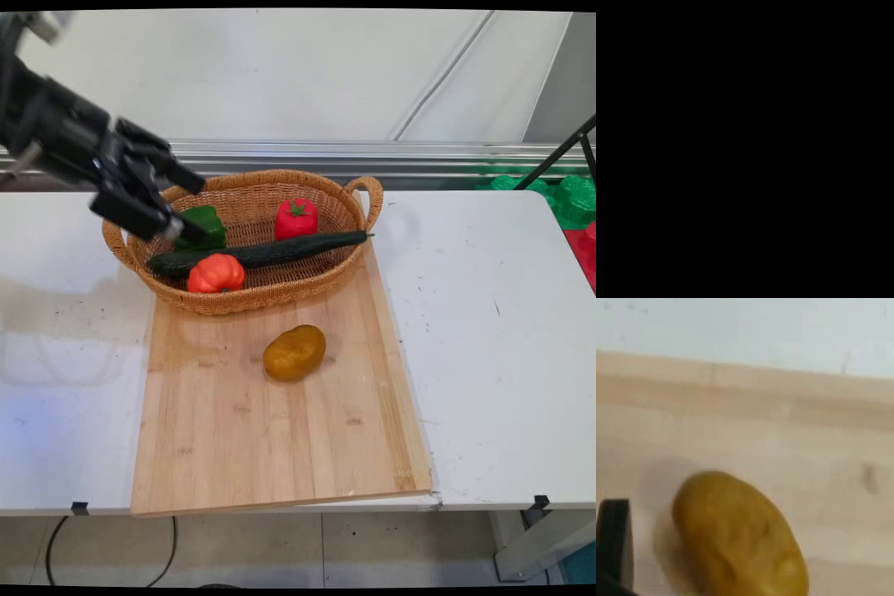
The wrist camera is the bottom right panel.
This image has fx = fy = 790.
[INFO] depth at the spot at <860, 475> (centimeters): 52
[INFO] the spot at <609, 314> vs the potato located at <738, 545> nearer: potato located at <738, 545>
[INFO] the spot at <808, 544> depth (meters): 0.49
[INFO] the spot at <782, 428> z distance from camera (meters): 0.53
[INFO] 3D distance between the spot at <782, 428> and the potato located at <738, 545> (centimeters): 14
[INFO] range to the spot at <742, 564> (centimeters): 41
